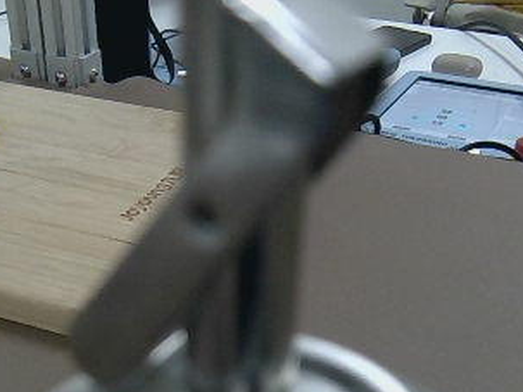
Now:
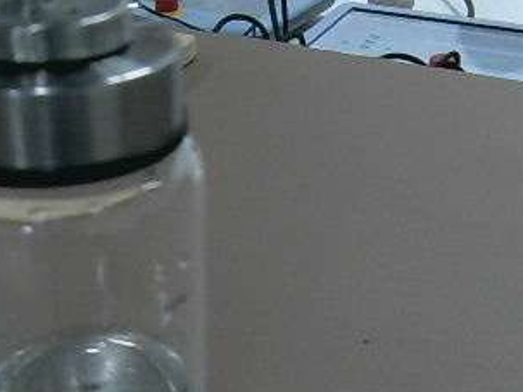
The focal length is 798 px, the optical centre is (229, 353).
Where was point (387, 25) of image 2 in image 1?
[457, 97]
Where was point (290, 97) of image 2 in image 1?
[380, 204]
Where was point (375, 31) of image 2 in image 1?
[446, 105]
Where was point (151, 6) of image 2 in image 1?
hidden
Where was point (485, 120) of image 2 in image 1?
out of view
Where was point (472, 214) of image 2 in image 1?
out of view
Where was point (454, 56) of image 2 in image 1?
out of view
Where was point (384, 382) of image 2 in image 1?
out of view
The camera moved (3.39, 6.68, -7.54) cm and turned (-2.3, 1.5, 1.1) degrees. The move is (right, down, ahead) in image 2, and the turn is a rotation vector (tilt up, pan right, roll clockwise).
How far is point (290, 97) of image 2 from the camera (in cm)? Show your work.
In image 1: (380, 204)
Lens distortion: small
Without the rotation = (380, 204) rotated by (2.3, -1.5, -1.1) degrees = (356, 169)
Shift in y = 169 - 97 = 72 px
Pixels from centre = 169 - 353 = -184 px
Depth = (focal length × move down - pixels from centre × move ahead) / shift = (798 × 6.68 - (-184) × (-7.54)) / 72 = (5330.64 - 1387.36) / 72 = 3943.28 / 72 = 54.8 cm
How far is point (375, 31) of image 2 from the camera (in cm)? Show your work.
In image 1: (446, 105)
Lens distortion: small
Without the rotation = (446, 105) rotated by (2.3, -1.5, -1.1) degrees = (421, 67)
Shift in x = 421 - 375 = 46 px
Pixels from centre = 421 - 229 = 192 px
Depth = (focal length × move right - pixels from centre × move ahead) / shift = (798 × 3.39 - 192 × (-7.54)) / 46 = (2705.22 - (-1447.68)) / 46 = 4152.9 / 46 = 90.3 cm
